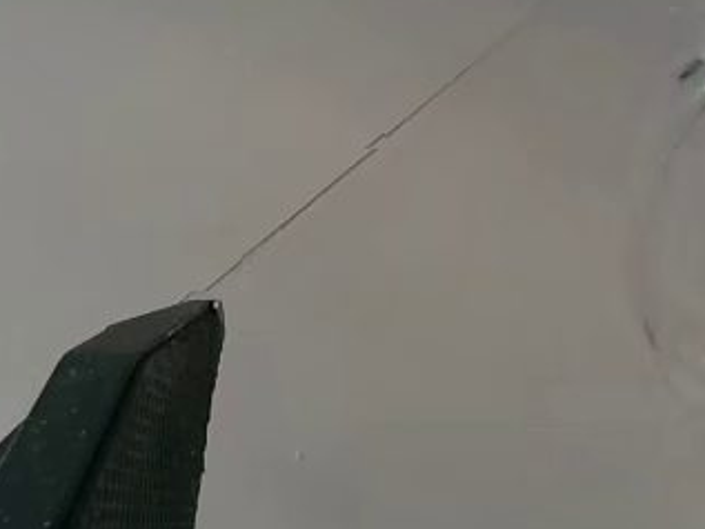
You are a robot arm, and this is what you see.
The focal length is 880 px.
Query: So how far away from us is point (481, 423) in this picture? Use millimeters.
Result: In this image, the depth of point (481, 423) is roughly 156 mm.
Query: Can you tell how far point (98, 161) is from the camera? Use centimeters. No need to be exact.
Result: Seen from the camera, point (98, 161) lies at a depth of 21 cm.
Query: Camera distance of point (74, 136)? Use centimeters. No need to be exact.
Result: From the lens, point (74, 136) is about 21 cm away.
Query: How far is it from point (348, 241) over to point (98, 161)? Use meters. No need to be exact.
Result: The direct distance between point (348, 241) and point (98, 161) works out to 0.06 m.
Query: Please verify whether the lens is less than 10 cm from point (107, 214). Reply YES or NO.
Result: NO
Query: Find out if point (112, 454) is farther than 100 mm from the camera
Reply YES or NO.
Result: NO
